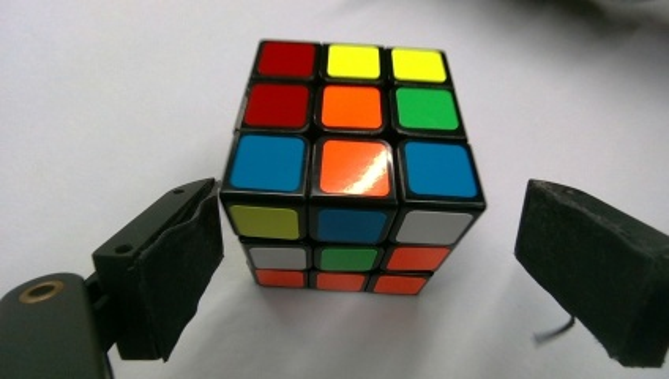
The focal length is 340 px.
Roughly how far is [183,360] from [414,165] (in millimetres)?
89

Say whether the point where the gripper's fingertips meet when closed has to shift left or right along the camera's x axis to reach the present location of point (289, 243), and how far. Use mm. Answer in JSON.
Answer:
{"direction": "left", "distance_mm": 21}

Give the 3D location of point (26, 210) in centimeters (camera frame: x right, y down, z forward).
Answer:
(-11.7, 0.8, 12.9)

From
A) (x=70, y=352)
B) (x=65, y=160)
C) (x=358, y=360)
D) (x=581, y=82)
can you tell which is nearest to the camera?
(x=70, y=352)

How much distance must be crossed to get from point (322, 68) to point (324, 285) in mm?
67

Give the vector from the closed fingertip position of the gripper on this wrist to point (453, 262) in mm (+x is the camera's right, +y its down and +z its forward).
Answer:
(33, 24, 12)

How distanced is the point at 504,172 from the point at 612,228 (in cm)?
8.7

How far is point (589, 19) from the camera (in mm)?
221

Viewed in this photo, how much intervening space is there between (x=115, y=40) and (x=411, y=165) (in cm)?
19.8

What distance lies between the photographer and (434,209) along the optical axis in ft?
0.235

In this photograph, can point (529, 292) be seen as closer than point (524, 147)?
Yes

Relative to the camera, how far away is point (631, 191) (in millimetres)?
144

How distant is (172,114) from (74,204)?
0.182ft

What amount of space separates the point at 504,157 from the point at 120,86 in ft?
0.614

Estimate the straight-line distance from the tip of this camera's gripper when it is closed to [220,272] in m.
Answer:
0.056

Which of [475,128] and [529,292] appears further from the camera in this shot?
[475,128]

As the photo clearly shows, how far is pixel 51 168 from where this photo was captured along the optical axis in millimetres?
140

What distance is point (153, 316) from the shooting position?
0.066 meters

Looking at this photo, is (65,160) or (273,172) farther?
(65,160)

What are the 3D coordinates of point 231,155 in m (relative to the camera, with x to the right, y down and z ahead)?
(-0.023, -0.008, 0.076)

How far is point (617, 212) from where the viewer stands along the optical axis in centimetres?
7.1

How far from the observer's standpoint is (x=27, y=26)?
19.7cm

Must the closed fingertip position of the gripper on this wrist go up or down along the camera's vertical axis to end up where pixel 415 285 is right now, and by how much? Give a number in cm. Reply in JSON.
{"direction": "down", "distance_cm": 2.9}

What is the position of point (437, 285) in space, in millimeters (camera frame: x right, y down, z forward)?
(36, 33, 119)

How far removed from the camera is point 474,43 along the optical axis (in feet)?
0.662

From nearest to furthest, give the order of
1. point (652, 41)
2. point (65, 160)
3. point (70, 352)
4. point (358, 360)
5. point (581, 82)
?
point (70, 352) < point (358, 360) < point (65, 160) < point (581, 82) < point (652, 41)

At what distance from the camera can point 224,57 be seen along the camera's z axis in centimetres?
18.6
